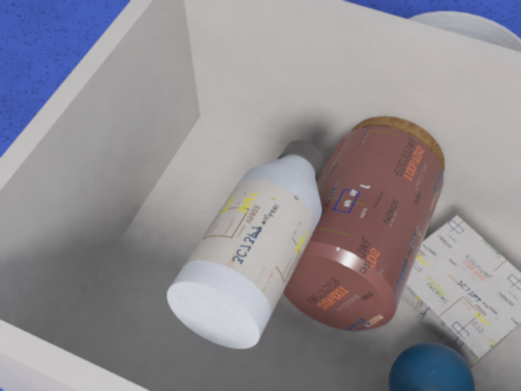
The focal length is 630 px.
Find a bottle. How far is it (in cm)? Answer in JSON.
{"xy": [251, 249], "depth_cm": 34.1}
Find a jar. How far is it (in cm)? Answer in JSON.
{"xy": [369, 224], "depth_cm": 40.6}
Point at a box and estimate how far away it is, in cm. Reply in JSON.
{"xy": [464, 291], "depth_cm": 46.7}
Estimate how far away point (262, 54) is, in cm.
49.2
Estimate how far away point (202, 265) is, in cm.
33.4
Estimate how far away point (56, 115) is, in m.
0.382
